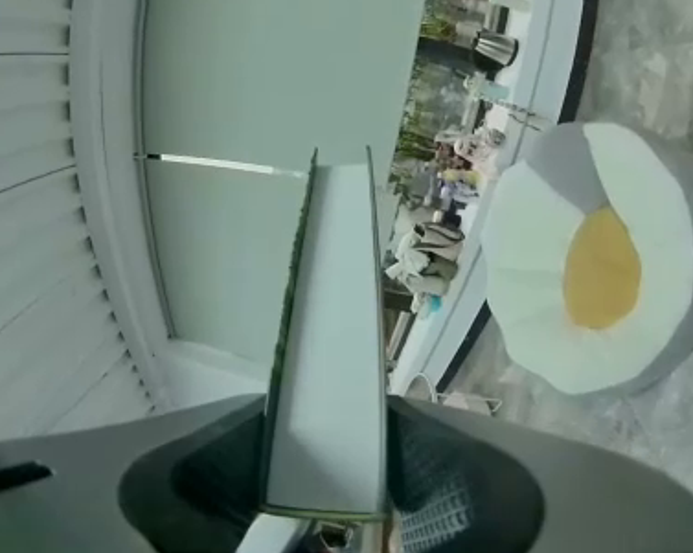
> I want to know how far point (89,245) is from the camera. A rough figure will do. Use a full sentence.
Along the camera's viewing axis, point (89,245) is 35 inches out.
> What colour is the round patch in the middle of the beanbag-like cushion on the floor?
Yellow-orange
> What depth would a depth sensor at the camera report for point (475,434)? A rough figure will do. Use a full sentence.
The depth of point (475,434) is 3 inches.
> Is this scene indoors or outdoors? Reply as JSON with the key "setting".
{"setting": "indoors"}
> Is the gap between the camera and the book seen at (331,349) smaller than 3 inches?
No
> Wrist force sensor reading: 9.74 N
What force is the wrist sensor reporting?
The wrist sensor is reporting a force of 9.74 N.
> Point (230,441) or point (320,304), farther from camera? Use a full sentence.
Of point (230,441) and point (320,304), the camera is farther from point (320,304).
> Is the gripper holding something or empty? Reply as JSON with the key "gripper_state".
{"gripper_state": "holding something"}
